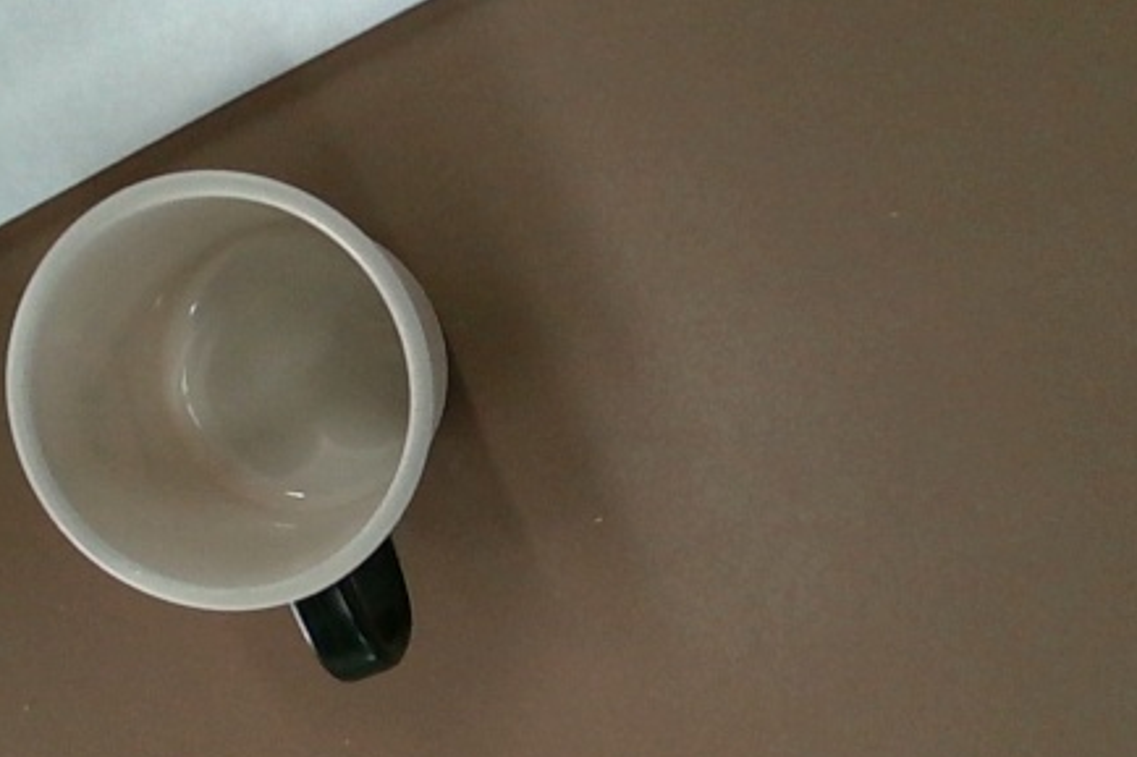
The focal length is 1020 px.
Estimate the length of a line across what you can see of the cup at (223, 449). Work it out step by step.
True size ≈ 9.9 cm
Edge pixels: (160, 596), (330, 207)
Apparent size = sqrt((330 - 160)^2 + (596 - 207)^2) = 425 px
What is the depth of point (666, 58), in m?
0.280
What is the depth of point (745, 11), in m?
0.276
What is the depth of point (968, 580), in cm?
29.3
